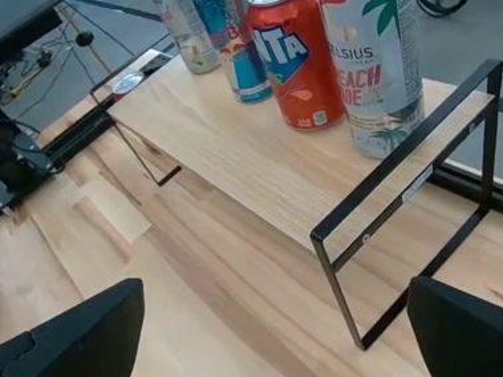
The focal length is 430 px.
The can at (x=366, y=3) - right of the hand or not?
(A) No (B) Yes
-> (B) Yes
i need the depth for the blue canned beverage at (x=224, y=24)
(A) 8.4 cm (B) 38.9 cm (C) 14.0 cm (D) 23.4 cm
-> (B) 38.9 cm
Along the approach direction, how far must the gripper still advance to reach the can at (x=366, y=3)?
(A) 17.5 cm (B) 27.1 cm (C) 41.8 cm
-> (A) 17.5 cm
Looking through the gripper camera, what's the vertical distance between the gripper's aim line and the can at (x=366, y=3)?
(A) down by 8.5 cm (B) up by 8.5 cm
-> (B) up by 8.5 cm
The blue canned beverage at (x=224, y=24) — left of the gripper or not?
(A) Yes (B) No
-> (A) Yes
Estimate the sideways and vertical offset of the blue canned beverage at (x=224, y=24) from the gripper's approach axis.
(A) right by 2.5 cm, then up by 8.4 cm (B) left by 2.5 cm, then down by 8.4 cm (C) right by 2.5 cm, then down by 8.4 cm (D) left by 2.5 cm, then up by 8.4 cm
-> (D) left by 2.5 cm, then up by 8.4 cm
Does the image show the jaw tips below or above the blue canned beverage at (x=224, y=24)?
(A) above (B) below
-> (B) below
